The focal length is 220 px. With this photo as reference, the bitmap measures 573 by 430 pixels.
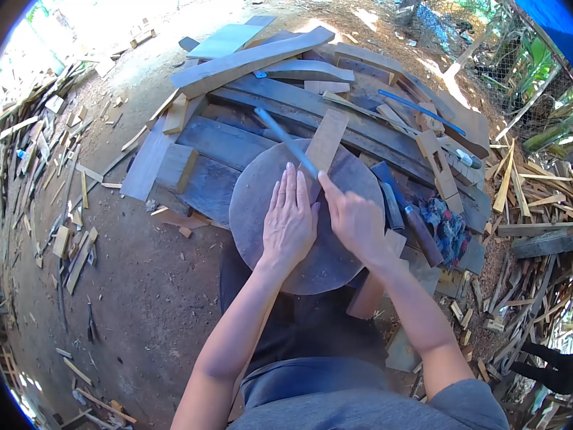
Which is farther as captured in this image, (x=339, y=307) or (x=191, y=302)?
(x=191, y=302)

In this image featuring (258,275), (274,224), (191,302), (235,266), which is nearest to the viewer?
(258,275)

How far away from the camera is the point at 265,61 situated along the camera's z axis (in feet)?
1.643

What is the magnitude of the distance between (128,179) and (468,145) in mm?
977

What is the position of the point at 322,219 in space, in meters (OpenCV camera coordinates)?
(0.064, 0.008, 0.384)

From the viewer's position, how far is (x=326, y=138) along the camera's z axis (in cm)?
39.8

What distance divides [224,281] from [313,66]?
2.143ft

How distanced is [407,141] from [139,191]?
0.648 m

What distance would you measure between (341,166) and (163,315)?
1174 millimetres

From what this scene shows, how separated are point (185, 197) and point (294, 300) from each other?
1.179ft

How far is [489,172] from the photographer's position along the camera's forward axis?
1184 millimetres

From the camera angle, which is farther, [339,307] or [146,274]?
[146,274]

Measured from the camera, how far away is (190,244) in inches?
42.70

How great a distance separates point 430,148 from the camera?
16.01 inches

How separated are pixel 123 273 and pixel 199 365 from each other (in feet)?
3.861

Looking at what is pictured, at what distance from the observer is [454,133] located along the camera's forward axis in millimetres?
499

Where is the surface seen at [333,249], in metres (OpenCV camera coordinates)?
(0.084, 0.061, 0.386)

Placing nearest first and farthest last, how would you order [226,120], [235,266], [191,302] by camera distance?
[226,120] → [235,266] → [191,302]

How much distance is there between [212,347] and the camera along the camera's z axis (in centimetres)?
25.1

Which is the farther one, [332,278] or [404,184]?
[404,184]

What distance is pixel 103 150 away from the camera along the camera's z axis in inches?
48.69

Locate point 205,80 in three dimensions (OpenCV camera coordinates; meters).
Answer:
(-0.204, -0.332, 0.445)

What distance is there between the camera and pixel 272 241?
0.342 metres
